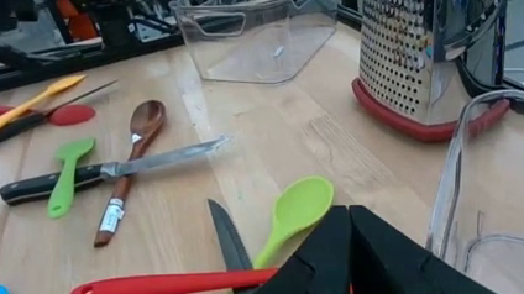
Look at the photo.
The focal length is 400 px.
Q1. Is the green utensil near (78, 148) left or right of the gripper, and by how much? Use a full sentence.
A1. The sideways correction needed to align the end effector with the green utensil near (78, 148) is 26.4 cm to the left.

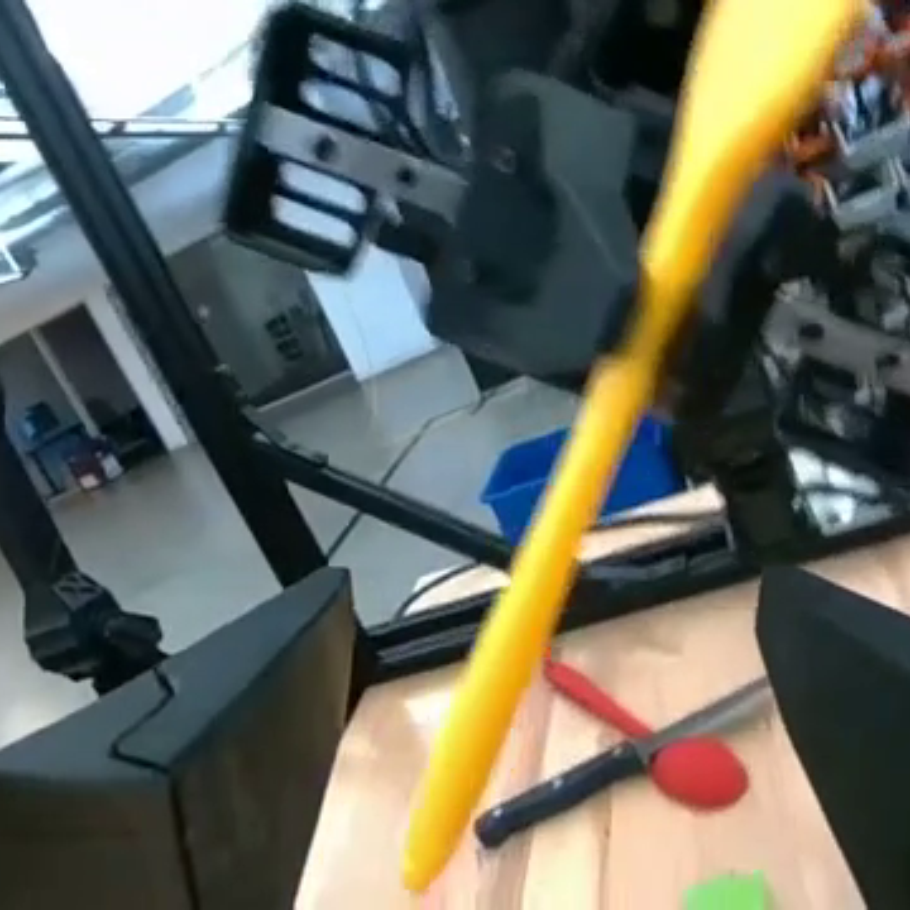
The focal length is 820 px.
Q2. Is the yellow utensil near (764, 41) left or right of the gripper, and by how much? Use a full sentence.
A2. The sideways correction needed to align the end effector with the yellow utensil near (764, 41) is 2.8 cm to the right.

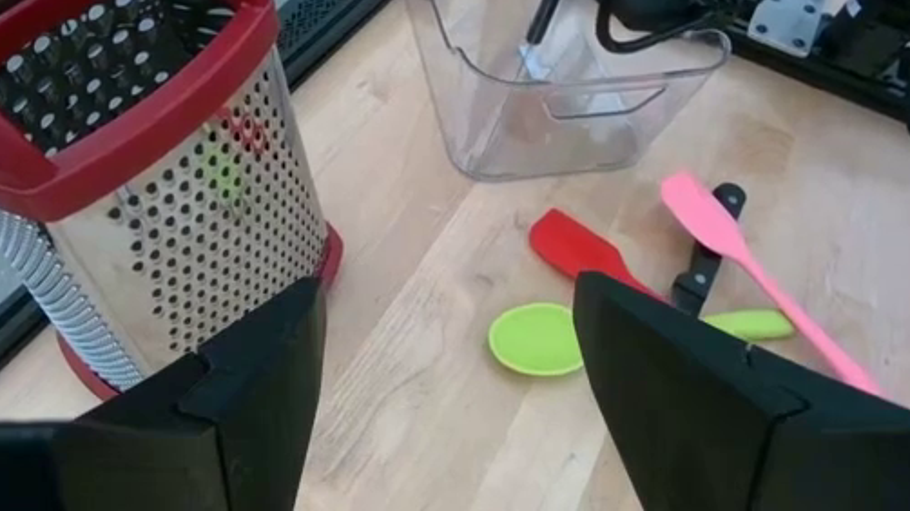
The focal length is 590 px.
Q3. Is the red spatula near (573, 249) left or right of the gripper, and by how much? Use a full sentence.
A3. The sideways correction needed to align the end effector with the red spatula near (573, 249) is 10.9 cm to the right.

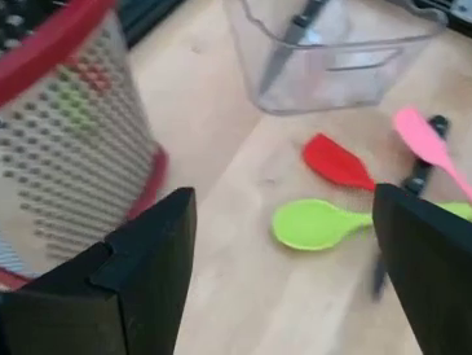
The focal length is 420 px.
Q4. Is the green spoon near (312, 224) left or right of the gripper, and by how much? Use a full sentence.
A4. The sideways correction needed to align the end effector with the green spoon near (312, 224) is 4.7 cm to the right.

